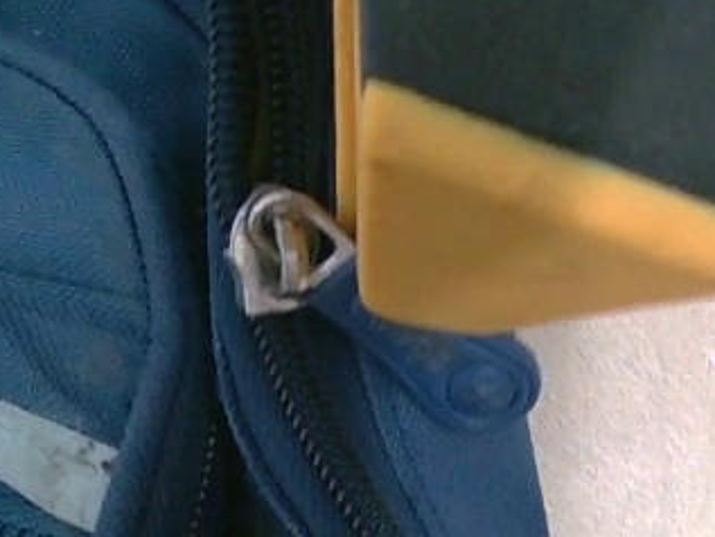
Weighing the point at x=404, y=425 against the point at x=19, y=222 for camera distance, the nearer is the point at x=404, y=425.
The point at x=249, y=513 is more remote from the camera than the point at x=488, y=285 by 1.5 inches.
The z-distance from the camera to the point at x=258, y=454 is 3.6 inches.
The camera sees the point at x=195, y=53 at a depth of 5.0 inches.
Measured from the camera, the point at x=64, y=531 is 4.6 inches away.
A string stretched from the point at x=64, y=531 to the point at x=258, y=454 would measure 1.7 inches.
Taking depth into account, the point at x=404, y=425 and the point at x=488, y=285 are 1.2 inches apart.
